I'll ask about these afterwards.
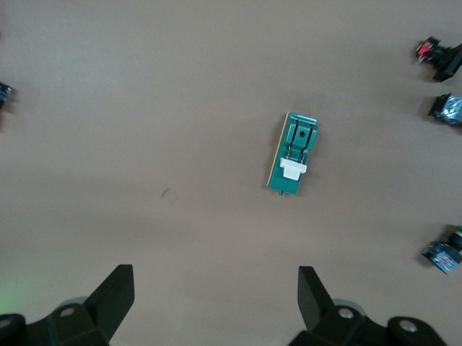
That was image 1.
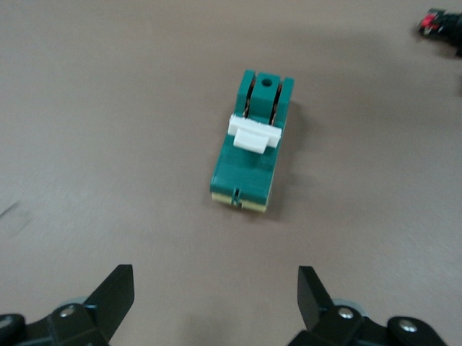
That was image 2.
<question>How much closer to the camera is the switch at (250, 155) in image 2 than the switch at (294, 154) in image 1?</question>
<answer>205 mm.</answer>
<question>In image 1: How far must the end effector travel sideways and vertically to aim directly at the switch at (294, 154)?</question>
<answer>102 mm to the right, then 72 mm up.</answer>
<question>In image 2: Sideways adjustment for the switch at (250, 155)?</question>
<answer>23 mm to the right.</answer>
